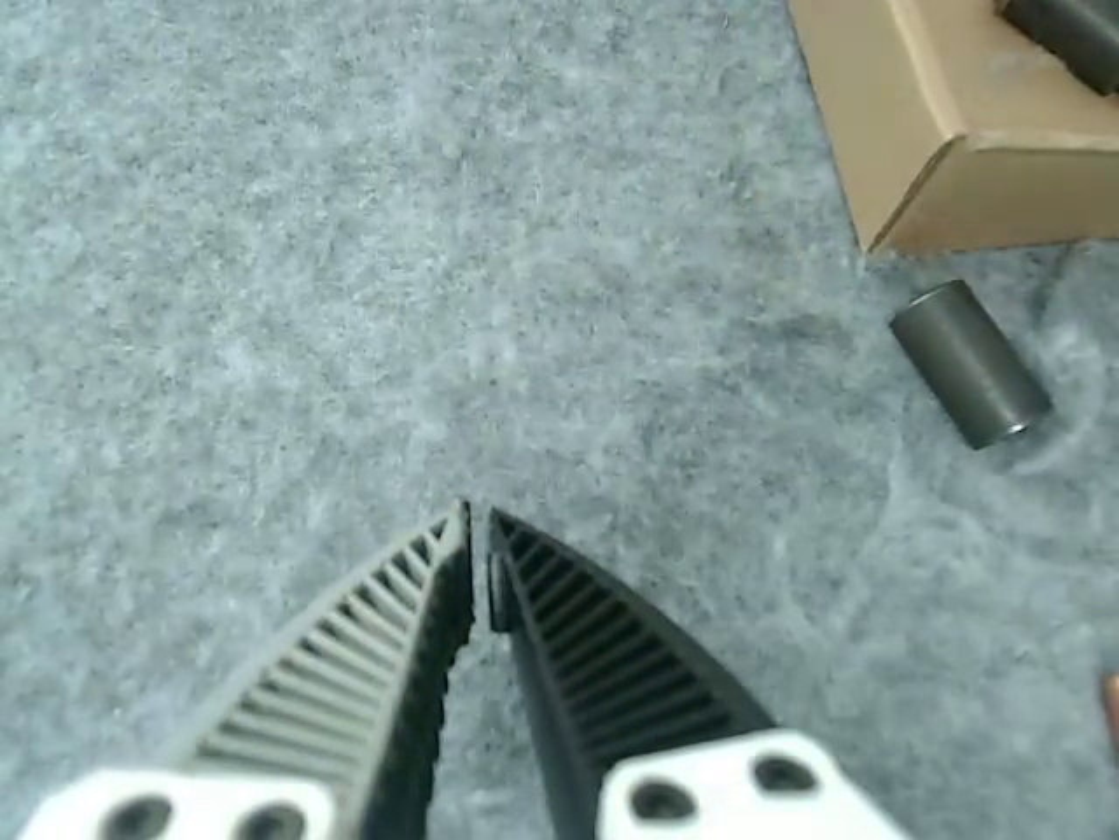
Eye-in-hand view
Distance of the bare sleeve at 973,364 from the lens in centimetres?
15.7
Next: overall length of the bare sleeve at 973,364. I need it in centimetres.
3.2
